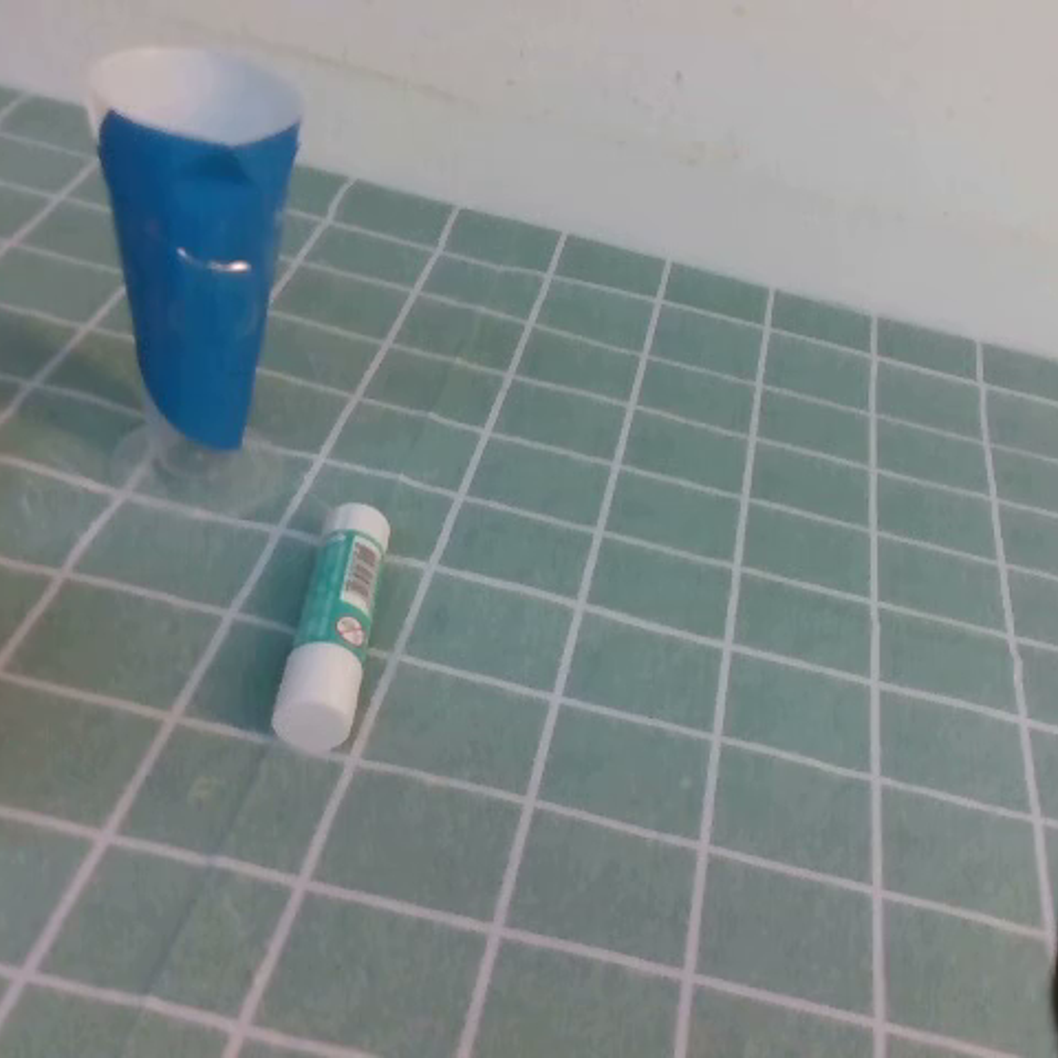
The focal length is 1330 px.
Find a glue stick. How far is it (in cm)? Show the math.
Location: (318, 695)
Endpoints: (300, 619), (369, 636)
Size in pixels = √((369 − 300)² + (636 − 619)²) = 71 px
Real size ≈ 1.9 cm
Depth = focal length × real size / size in pixels = 1330 × 1.9 / 71 = 35.6 cm
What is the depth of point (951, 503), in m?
0.517
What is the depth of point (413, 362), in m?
0.507
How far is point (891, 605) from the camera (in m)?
0.460
